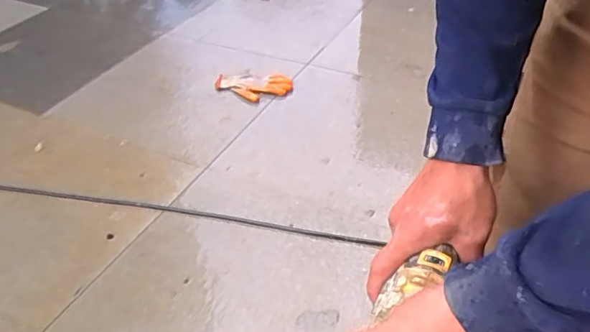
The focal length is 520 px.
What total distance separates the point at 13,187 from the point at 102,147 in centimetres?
24.9

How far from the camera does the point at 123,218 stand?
1.208 meters

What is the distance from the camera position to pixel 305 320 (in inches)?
38.13

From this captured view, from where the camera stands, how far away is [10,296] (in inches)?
40.98

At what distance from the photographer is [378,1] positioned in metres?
2.015

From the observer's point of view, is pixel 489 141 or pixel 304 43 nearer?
pixel 489 141

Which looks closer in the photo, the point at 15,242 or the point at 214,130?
the point at 15,242

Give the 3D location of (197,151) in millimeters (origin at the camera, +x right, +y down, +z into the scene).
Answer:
(-255, -37, 1370)

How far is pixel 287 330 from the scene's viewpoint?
0.957 metres

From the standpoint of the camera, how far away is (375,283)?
0.429 meters

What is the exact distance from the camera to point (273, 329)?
0.964m

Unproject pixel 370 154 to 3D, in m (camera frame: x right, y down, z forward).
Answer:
(0.192, -0.029, 1.339)

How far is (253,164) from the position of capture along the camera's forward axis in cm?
130.4

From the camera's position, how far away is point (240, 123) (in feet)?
4.761

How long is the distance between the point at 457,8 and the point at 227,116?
111.3cm

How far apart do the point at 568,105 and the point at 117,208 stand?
1018 mm

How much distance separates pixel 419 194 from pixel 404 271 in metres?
0.064

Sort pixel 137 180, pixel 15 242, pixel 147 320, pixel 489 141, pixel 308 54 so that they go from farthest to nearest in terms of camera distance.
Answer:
pixel 308 54 → pixel 137 180 → pixel 15 242 → pixel 147 320 → pixel 489 141

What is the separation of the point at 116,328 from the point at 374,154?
28.73 inches

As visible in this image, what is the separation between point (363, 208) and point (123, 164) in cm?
62.6

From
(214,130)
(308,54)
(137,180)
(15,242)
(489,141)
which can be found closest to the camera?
(489,141)

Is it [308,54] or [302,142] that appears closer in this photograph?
[302,142]

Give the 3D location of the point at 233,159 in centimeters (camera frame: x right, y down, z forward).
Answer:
(-15.7, -1.7, 133.6)
